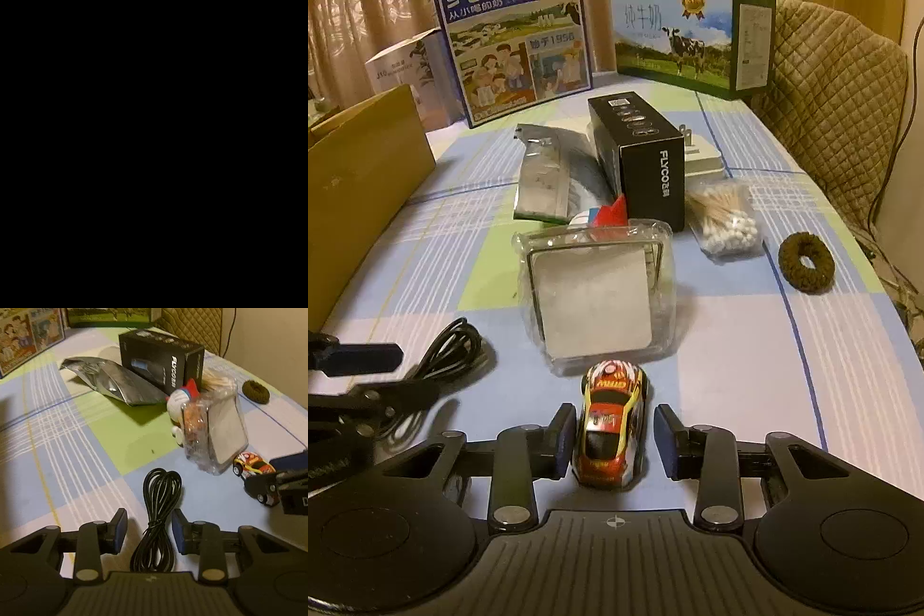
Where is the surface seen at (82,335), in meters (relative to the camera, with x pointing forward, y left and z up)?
(0.502, 0.199, 0.352)

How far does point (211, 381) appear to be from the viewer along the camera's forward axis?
0.983 ft

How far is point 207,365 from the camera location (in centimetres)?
37.6

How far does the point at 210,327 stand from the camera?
0.798 m

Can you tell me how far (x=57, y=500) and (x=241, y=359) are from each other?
96.7 centimetres

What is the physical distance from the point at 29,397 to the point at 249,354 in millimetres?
880

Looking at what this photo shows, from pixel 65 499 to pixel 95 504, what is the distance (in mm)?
31

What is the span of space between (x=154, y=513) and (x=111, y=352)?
0.377m

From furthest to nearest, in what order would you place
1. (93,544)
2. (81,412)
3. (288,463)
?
(81,412) → (288,463) → (93,544)

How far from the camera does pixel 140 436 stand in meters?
0.248

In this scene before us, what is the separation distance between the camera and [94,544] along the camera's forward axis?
0.080 meters

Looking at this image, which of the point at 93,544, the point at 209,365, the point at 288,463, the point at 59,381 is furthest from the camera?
the point at 209,365

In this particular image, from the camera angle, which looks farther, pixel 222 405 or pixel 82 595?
pixel 222 405

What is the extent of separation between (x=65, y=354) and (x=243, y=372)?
387 mm

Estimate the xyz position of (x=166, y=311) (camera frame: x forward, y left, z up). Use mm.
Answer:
(651, -48, 551)

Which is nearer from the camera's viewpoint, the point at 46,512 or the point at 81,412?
the point at 46,512

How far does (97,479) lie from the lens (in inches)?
8.21

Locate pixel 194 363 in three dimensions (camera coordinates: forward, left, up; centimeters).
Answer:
(24.7, -5.1, 12.3)

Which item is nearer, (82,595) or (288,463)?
(82,595)

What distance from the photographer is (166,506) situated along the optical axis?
168mm

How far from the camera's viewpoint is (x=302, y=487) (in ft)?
0.332

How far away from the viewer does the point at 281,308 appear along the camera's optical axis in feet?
1.801

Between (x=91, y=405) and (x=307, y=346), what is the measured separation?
0.782 m
